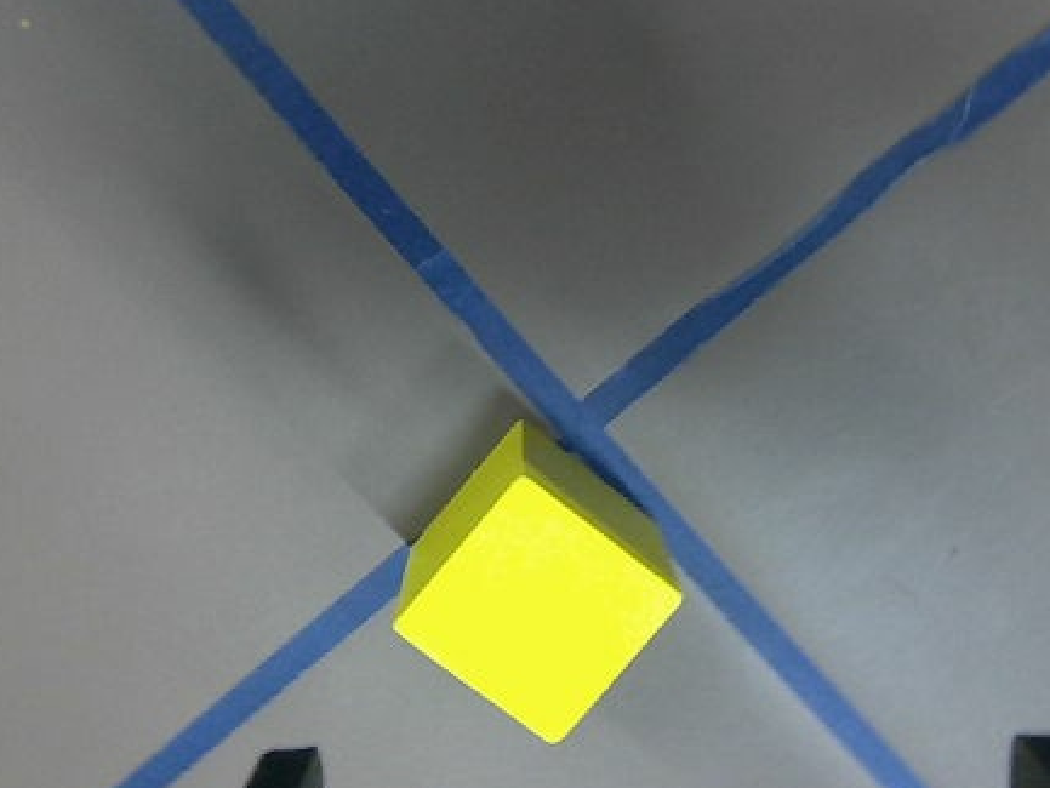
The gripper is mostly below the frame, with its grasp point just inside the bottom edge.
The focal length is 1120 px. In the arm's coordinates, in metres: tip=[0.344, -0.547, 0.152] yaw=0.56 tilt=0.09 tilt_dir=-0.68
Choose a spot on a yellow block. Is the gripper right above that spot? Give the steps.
Yellow block: pixel (541, 583)
Going straight down, the gripper lands at: (609, 512)
Gap right in the image ≈ -0.016 m
Gap up in the image ≈ -0.012 m
Image right, in the arm's axes = (cos(yaw), sin(yaw)) = (cos(0.56), sin(0.56)) = (0.847, 0.531)
Image up, in the arm's axes = (-sin(yaw), cos(yaw)) = (-0.531, 0.847)
Move = gap right × image right + gap up × image up = -0.016 × (0.847, 0.531) + (-0.012) × (-0.531, 0.847) = (-0.007, -0.019) m
Goal = tip + move = (0.344, -0.547) + (-0.007, -0.019) = (0.337, -0.566) m
Length of the move = √((-0.007)² + (-0.019)²) = 0.02025 m
Lined up (within 0.02 m)? 0.02025 ≥ 0.02, so no
